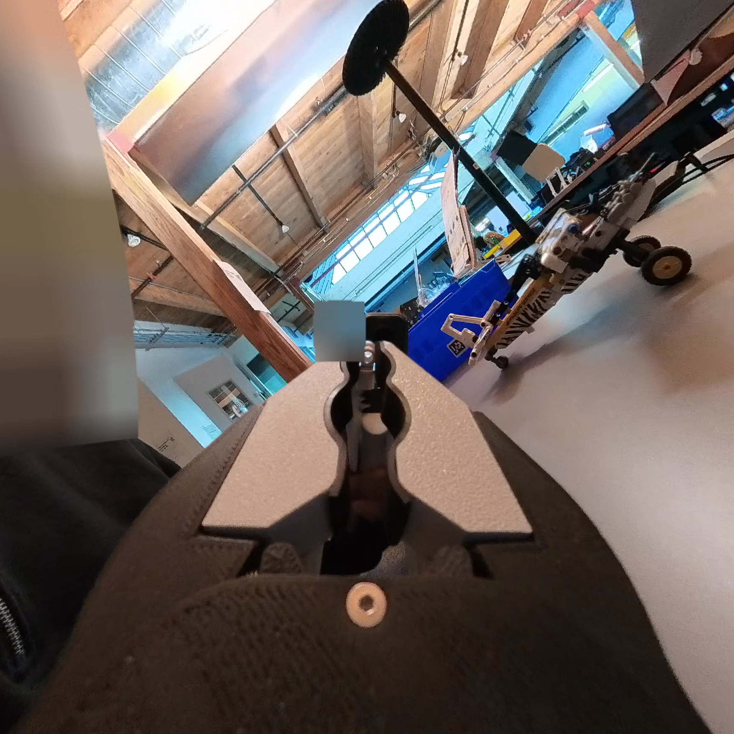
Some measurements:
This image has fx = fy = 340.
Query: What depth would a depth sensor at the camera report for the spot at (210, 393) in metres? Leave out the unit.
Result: 4.90
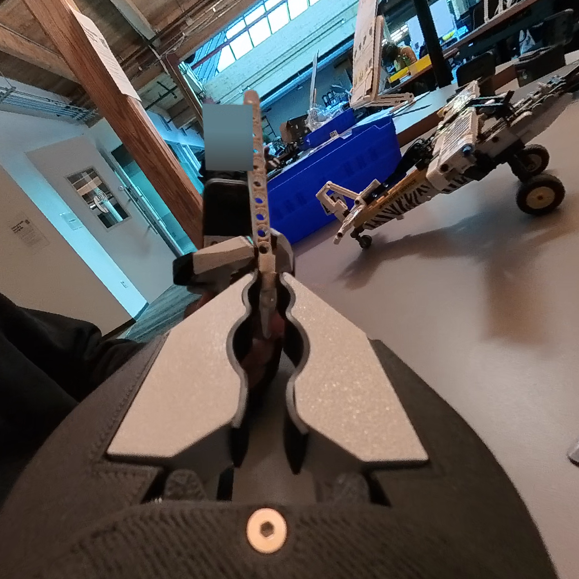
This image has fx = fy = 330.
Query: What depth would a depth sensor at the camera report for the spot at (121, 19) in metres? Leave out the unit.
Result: 4.55
